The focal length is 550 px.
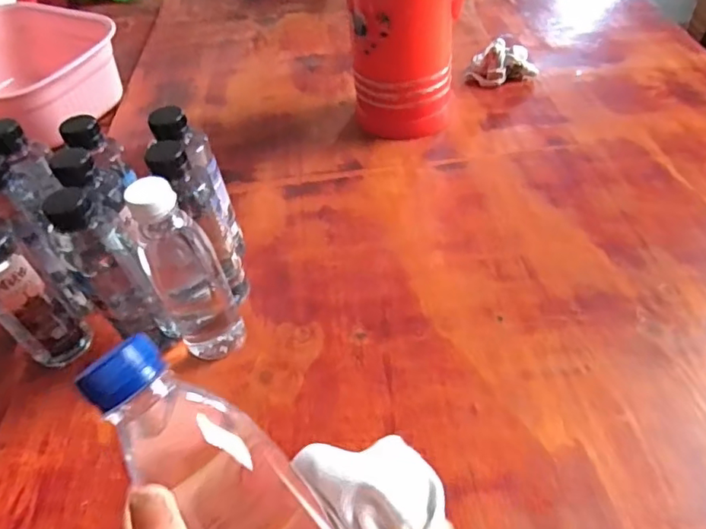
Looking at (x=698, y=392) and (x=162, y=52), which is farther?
(x=162, y=52)

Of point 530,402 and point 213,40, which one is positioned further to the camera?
point 213,40

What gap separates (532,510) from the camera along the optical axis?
39.5 centimetres

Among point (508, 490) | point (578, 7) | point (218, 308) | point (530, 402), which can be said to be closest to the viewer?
point (508, 490)

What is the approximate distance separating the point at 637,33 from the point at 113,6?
3.357 feet

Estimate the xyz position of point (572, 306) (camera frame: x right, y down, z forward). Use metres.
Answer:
(0.210, 0.040, 0.515)

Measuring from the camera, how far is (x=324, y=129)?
0.77 metres

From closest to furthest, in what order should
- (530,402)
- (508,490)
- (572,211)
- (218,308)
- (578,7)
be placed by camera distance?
1. (508,490)
2. (530,402)
3. (218,308)
4. (572,211)
5. (578,7)

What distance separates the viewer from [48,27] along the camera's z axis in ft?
3.18

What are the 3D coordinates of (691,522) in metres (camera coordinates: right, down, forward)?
(0.240, 0.183, 0.376)

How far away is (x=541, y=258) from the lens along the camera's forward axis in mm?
563

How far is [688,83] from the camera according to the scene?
75.1 cm

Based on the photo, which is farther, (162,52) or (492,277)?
(162,52)

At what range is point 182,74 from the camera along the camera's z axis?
0.93m

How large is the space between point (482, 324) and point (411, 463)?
227mm

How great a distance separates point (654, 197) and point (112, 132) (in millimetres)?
725

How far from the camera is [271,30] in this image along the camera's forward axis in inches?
39.69

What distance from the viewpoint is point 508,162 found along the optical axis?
0.68m

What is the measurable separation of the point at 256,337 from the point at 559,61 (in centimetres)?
63.6

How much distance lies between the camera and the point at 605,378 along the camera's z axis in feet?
1.51

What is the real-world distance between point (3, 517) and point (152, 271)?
0.22m

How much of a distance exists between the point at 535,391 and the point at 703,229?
276 mm

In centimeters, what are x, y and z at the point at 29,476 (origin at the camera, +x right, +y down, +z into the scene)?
(-26.0, 17.1, 46.1)
